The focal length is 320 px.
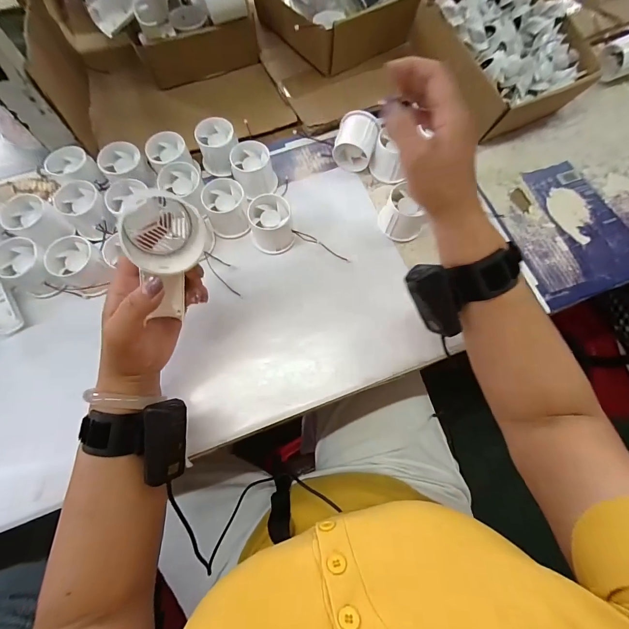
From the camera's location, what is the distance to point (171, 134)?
16.31 inches

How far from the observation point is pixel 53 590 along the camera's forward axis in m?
0.252

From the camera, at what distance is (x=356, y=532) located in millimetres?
238

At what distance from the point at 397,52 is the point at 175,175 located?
1.321ft

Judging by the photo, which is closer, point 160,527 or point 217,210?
point 160,527

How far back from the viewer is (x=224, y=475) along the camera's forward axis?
1.654ft

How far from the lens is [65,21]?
0.552m

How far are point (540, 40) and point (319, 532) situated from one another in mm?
688

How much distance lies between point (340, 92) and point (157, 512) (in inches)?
24.07

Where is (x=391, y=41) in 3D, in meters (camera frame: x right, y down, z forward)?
(0.118, -0.421, 0.494)

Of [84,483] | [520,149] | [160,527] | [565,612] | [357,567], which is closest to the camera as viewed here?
[565,612]

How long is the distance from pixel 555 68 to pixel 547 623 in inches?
25.23

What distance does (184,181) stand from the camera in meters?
0.408

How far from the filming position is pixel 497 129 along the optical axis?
1.504 feet

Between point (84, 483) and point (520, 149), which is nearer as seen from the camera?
point (84, 483)

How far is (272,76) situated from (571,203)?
0.491 meters

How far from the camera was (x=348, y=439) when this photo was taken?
20.50 inches

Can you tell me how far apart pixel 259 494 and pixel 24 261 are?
16.68 inches

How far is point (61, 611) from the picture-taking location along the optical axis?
0.800 ft

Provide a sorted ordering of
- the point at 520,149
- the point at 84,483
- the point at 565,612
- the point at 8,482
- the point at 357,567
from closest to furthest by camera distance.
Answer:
the point at 565,612
the point at 357,567
the point at 84,483
the point at 8,482
the point at 520,149

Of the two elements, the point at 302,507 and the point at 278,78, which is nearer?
the point at 302,507

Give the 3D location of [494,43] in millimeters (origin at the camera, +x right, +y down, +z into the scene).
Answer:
(253, -380, 449)

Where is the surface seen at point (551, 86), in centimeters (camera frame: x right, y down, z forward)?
(33.9, -32.6, 45.8)
